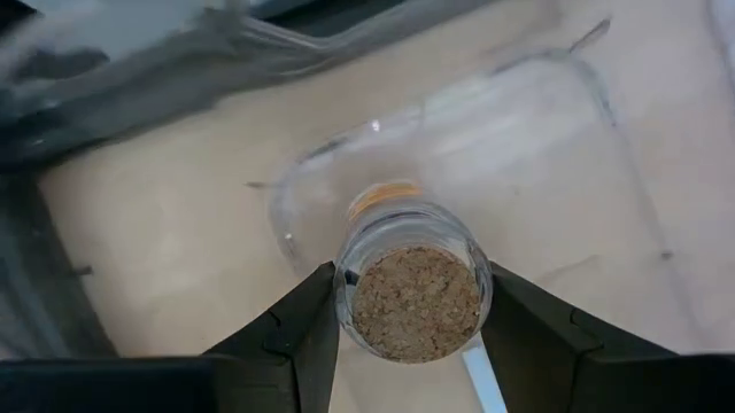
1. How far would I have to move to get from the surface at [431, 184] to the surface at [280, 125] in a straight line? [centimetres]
Around 6.3 cm
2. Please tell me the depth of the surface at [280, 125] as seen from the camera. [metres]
Around 0.144 m
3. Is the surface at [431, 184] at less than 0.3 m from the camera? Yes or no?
Yes
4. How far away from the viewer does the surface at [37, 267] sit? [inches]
Around 5.4 in
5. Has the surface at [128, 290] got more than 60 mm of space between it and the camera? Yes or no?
Yes
